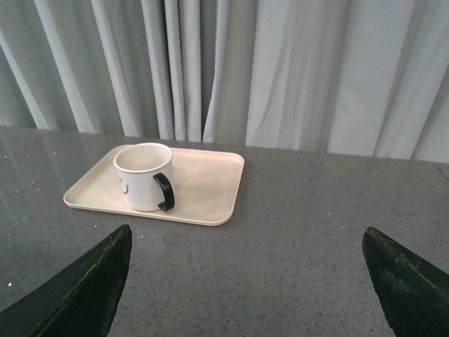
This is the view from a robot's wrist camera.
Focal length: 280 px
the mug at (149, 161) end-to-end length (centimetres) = 11.9
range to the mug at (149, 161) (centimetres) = 50.2
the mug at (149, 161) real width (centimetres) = 8.2
